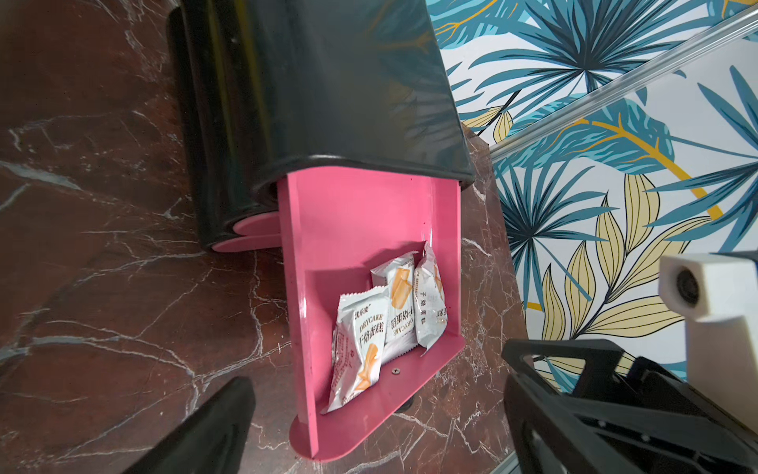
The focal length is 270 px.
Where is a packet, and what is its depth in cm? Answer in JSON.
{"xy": [361, 310], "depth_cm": 17.2}
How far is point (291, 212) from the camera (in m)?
0.131
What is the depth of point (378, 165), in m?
0.147
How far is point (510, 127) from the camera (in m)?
0.766
